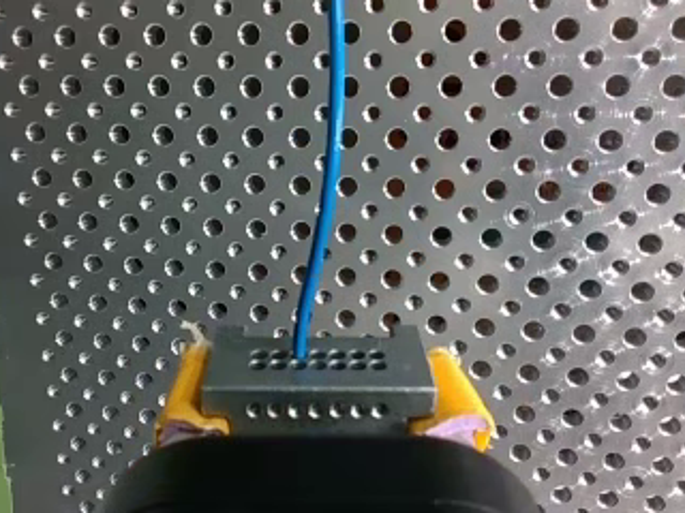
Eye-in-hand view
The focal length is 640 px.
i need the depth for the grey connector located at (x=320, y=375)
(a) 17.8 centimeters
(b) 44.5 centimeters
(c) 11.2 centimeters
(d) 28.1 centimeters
c
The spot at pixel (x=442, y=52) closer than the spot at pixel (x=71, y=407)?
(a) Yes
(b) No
a
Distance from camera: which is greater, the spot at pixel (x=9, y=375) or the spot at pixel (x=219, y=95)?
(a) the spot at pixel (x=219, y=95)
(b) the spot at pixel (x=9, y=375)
b
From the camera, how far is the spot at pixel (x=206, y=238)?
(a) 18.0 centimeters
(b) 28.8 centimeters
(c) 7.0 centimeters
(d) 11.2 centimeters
b
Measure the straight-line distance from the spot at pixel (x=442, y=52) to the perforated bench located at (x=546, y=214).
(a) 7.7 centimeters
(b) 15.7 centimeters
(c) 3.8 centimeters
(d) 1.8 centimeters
a
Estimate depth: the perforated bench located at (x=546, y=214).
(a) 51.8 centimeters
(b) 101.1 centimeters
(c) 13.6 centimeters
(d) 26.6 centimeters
d
